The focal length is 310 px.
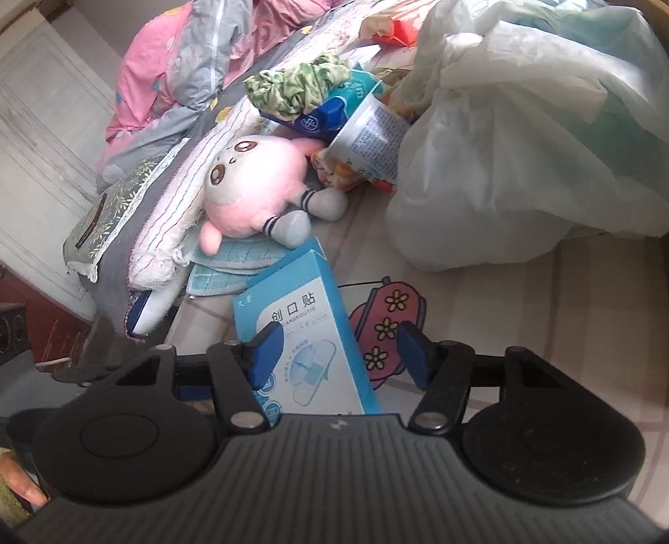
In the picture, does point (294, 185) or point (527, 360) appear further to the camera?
point (294, 185)

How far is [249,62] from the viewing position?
93.1 centimetres

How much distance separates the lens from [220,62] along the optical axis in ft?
2.482

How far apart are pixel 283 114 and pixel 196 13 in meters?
0.881

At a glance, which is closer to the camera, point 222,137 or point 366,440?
point 366,440

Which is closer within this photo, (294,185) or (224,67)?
(294,185)

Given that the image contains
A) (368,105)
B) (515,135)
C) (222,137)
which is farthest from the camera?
(222,137)

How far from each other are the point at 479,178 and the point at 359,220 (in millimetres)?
124

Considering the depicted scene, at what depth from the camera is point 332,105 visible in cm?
22.8

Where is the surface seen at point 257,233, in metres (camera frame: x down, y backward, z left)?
(-0.021, -0.265, 0.072)

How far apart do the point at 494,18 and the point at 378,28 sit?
38.7 cm

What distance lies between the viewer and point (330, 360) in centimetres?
14.6

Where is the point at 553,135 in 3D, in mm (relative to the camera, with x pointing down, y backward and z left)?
(-48, -96, -84)

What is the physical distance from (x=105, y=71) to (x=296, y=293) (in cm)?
384.5

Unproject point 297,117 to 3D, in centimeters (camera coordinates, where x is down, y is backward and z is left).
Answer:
(-11.7, -24.2, 3.6)

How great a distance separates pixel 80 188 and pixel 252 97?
271.6cm

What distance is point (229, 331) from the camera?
24.5 centimetres

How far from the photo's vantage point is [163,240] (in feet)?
0.933

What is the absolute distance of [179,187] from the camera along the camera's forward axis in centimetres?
32.0

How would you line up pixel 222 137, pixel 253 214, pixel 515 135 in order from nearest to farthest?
pixel 515 135 < pixel 253 214 < pixel 222 137

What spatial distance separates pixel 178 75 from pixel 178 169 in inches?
26.64

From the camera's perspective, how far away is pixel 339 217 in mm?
247

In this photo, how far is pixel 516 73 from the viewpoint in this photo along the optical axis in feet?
0.304
